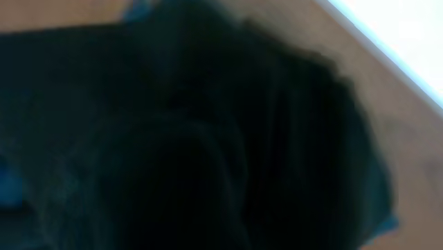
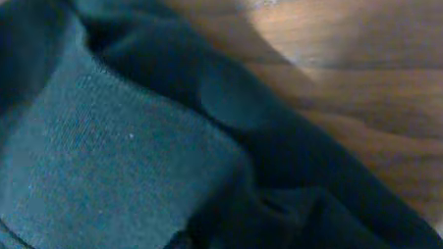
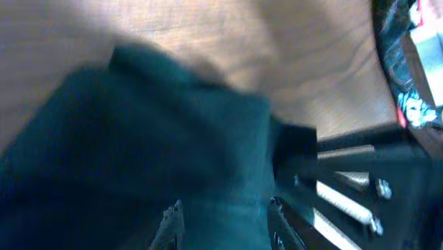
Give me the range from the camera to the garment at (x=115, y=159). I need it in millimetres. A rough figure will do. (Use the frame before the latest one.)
about 123 millimetres
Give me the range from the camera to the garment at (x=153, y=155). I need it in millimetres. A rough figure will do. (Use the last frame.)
about 145 millimetres
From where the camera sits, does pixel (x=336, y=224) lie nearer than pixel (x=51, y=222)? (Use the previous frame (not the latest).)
yes
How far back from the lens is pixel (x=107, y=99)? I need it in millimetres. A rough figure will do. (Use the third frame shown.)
about 134 millimetres
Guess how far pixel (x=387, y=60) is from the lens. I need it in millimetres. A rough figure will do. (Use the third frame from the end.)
about 330 millimetres
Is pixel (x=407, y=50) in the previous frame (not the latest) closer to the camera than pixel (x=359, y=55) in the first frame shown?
yes
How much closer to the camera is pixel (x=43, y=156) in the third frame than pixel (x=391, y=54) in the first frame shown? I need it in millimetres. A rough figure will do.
204 millimetres
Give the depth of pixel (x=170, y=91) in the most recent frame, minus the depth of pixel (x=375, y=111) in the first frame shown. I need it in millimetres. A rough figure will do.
-151 millimetres
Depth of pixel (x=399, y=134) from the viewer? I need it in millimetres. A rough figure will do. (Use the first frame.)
about 304 millimetres
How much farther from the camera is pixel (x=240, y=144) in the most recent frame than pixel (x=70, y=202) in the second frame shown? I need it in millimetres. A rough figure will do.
35 millimetres
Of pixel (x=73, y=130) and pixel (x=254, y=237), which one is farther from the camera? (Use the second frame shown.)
pixel (x=73, y=130)
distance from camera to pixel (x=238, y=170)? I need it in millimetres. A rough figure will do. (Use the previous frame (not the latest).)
about 103 millimetres
